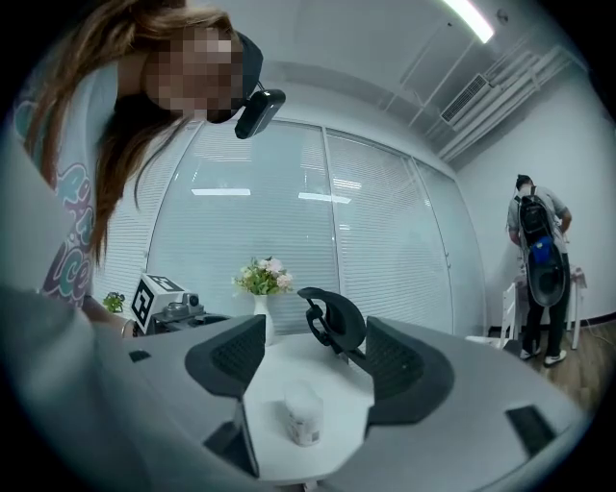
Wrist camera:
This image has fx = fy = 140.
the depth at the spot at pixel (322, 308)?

That's 69.4 centimetres.

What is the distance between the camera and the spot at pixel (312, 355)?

I'd estimate 42.8 centimetres.

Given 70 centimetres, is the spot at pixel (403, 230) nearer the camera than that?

no

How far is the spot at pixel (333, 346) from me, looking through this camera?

It's about 37.8 centimetres away.

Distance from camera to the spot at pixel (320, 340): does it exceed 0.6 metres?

no

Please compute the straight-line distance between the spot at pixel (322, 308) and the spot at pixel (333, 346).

I get 31.7 centimetres.

